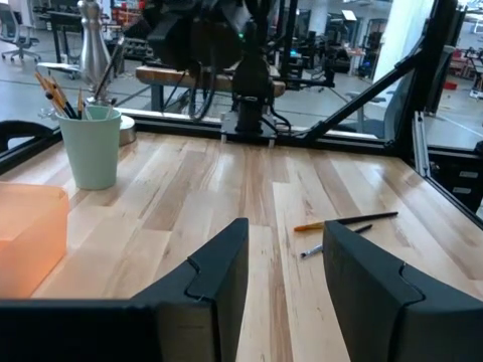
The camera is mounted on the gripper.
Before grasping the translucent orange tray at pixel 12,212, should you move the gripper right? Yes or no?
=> No.
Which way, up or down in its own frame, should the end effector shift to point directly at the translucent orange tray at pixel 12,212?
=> Down.
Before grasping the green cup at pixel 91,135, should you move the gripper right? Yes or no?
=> No.
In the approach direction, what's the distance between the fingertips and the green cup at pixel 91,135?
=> 33.4 cm.
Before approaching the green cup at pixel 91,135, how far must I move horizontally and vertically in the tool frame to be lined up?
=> 23.7 cm to the left, then 3.0 cm down.
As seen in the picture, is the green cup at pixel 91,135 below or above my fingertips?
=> Above.
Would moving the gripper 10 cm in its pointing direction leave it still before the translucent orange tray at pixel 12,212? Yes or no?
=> Yes.
